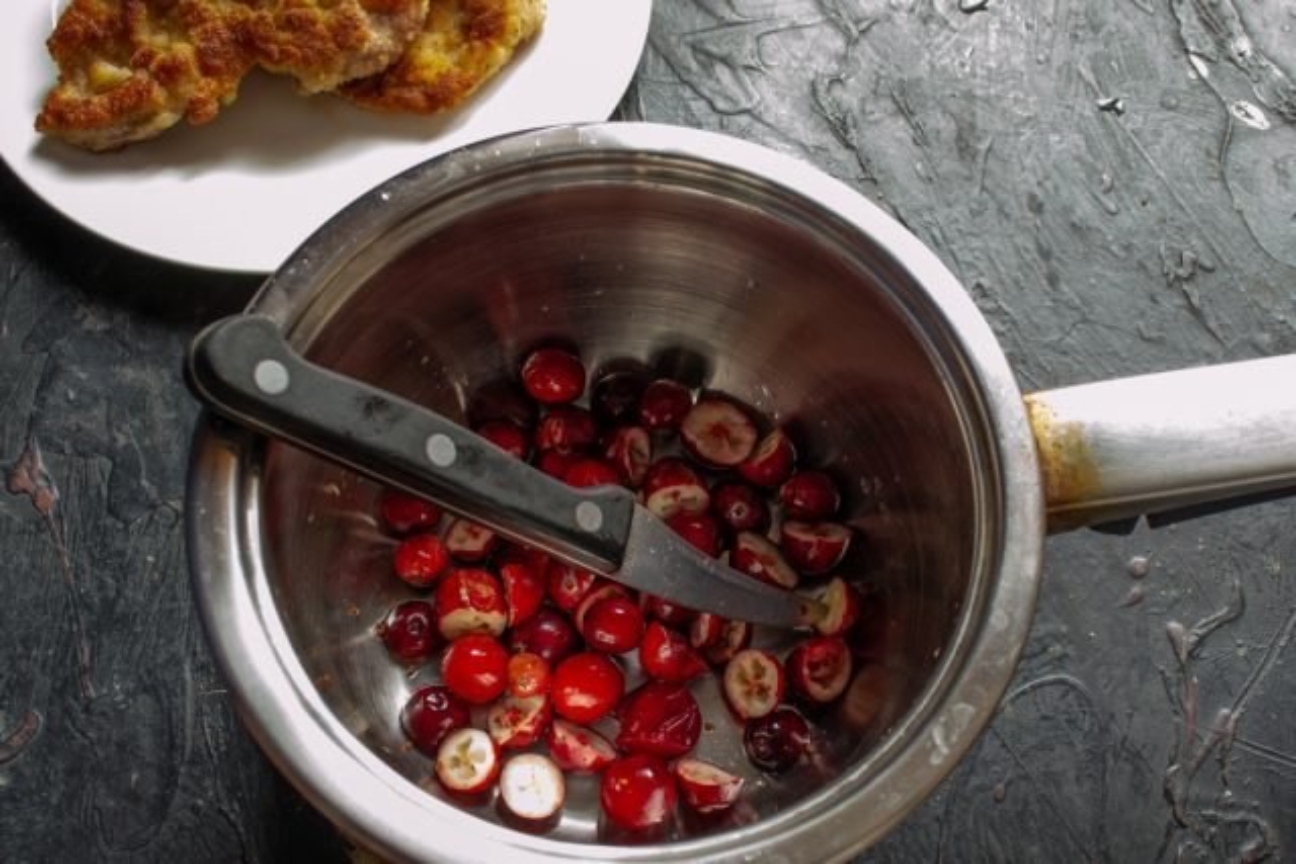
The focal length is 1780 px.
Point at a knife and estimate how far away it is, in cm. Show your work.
Location: (464, 474)
Opposite edges: (191, 347), (804, 620)
Span in pixels = sqrt((804 - 191)^2 + (620 - 347)^2) = 671 px
Physical span ≈ 14.5 cm
Depth = focal length * physical span / span in pixels = 1780 * 14.5 / 671 = 38.5 cm
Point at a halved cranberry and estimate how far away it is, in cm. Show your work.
Location: (659, 721)
Opposite edges: (622, 723), (701, 717)
Span in pixels = sqrt((701 - 622)^2 + (723 - 717)^2) = 79 px
Physical span ≈ 2.1 cm
Depth = focal length * physical span / span in pixels = 1780 * 2.1 / 79 = 47.3 cm
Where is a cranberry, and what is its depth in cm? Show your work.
Location: (638, 792)
Opposite edges: (614, 761), (663, 824)
Span in pixels = sqrt((663 - 614)^2 + (824 - 761)^2) = 80 px
Physical span ≈ 2.0 cm
Depth = focal length * physical span / span in pixels = 1780 * 2.0 / 80 = 44.5 cm
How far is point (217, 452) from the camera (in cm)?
39.7
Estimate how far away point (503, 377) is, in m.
0.521
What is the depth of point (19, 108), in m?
0.553
